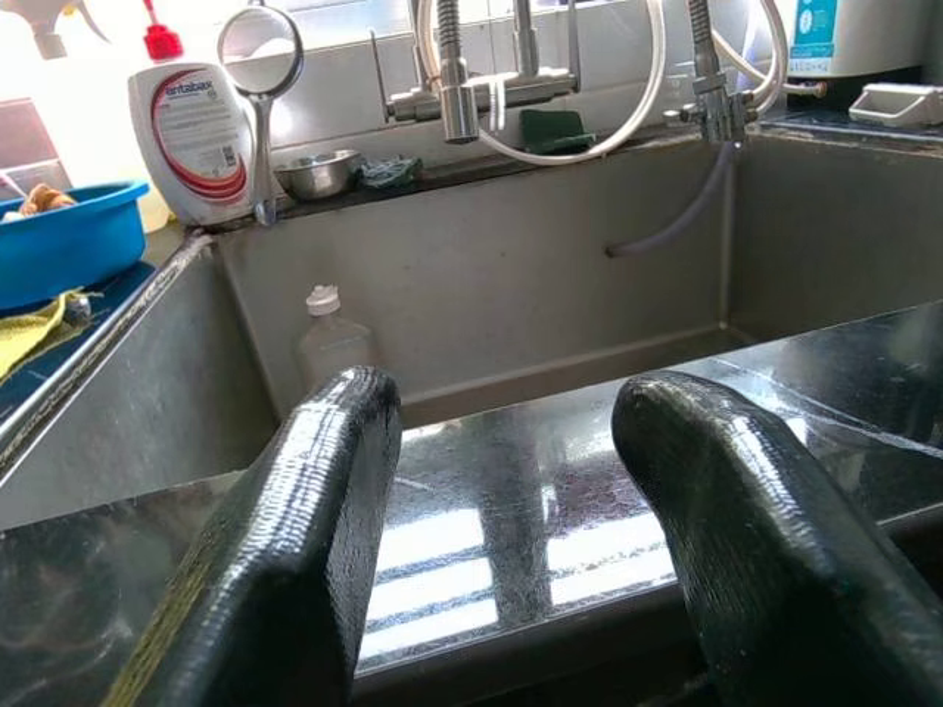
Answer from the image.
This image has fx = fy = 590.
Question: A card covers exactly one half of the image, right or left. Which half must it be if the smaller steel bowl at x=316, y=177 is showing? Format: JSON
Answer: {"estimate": "right"}

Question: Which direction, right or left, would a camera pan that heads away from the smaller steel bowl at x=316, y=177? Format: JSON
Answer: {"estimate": "right"}

